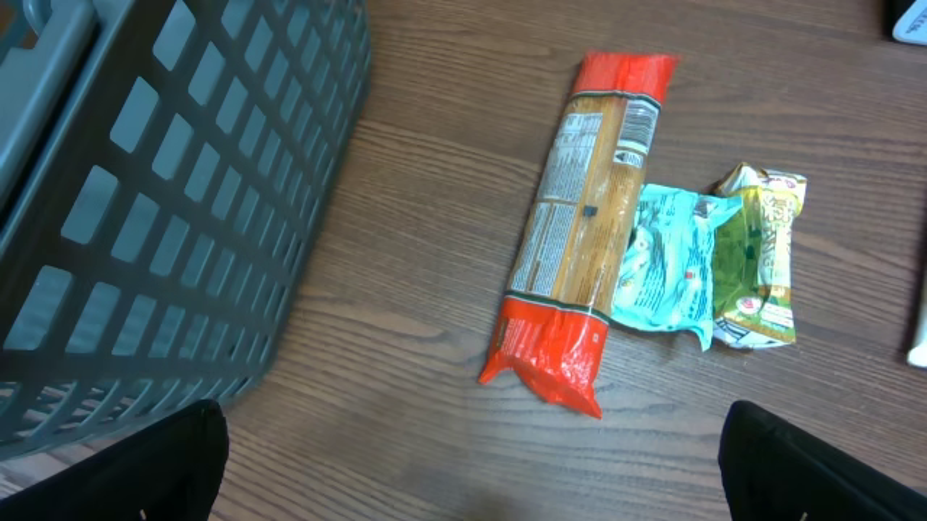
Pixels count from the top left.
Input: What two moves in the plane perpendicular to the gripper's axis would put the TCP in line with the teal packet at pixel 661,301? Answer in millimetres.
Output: right by 140mm, down by 102mm
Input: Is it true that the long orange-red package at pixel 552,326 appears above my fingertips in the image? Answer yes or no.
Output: yes
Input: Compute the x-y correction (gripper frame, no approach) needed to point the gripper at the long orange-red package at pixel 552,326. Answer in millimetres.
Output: right by 60mm, down by 111mm
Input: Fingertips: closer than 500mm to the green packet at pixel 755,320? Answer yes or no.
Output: yes
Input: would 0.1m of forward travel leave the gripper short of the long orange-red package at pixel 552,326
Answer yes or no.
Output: yes
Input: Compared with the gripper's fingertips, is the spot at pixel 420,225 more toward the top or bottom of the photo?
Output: top
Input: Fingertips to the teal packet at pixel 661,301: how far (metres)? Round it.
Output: 0.28m
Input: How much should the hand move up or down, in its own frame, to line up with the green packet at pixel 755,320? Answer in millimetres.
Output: down by 101mm
